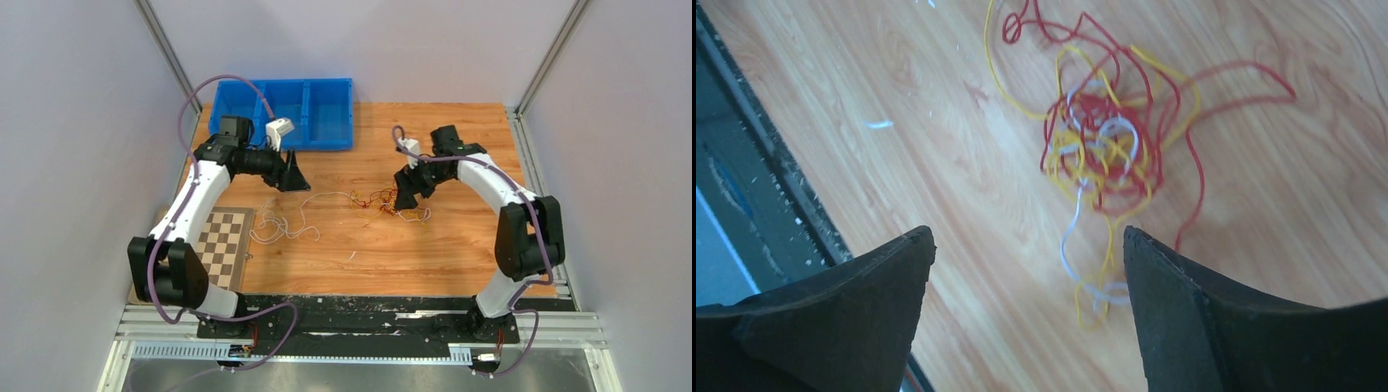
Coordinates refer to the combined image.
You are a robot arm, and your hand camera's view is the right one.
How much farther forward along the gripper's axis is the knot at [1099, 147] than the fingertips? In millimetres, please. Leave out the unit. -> 88
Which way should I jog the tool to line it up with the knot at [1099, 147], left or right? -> right
